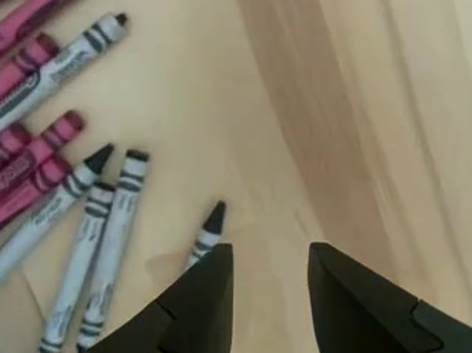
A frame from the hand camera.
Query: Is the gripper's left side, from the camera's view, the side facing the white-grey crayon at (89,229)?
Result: yes
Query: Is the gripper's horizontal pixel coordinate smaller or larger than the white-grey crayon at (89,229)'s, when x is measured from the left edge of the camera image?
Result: larger
